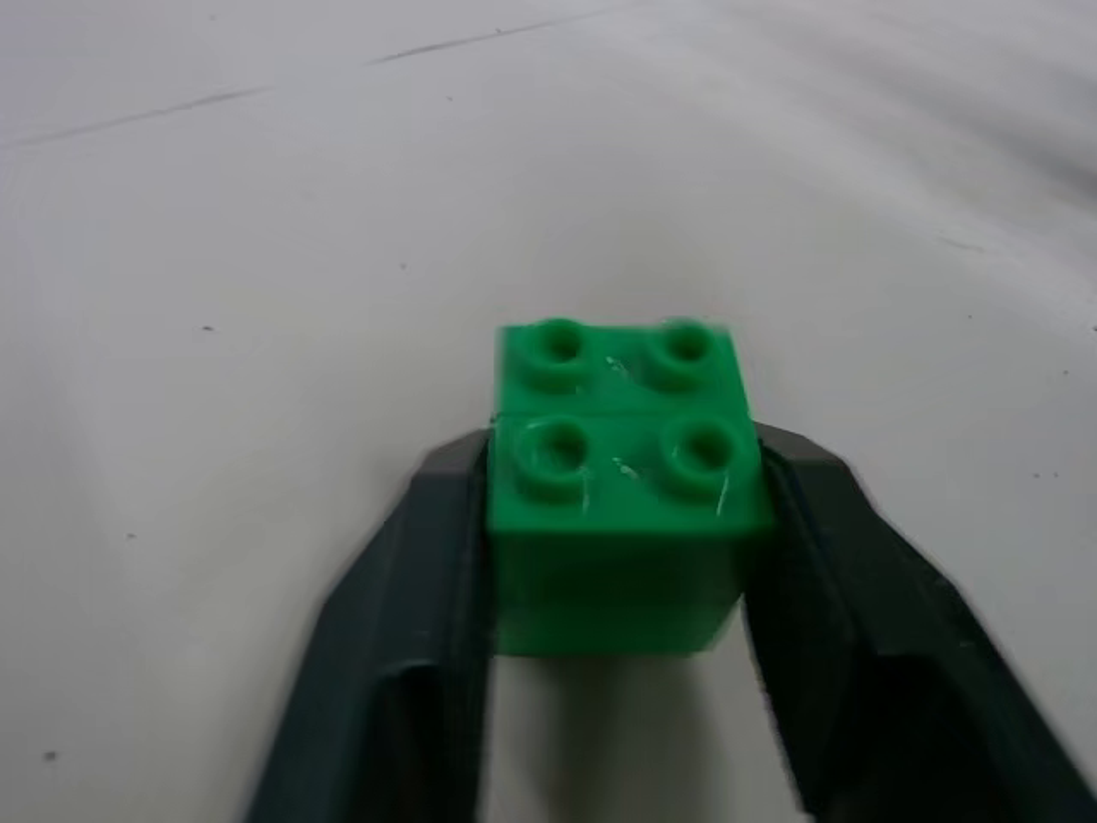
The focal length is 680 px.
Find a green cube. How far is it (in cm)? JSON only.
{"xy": [629, 518], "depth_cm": 7.4}
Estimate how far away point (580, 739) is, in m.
0.090
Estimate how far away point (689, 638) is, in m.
0.091
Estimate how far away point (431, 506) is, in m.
0.073
